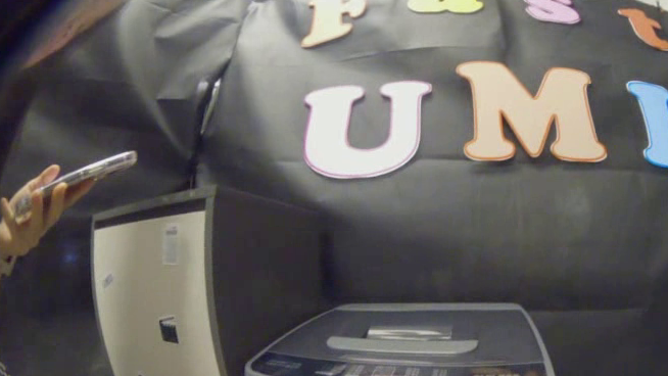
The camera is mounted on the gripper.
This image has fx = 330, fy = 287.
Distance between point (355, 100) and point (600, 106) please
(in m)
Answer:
Best guess: 0.585 m.
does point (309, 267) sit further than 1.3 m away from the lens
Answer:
No.
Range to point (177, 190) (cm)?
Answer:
That's 76.9 cm.
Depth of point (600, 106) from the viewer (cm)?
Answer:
Close to 59.8 cm.
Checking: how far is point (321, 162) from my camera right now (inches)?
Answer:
Estimated at 29.9 in.
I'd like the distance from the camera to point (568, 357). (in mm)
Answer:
It's 478 mm away.
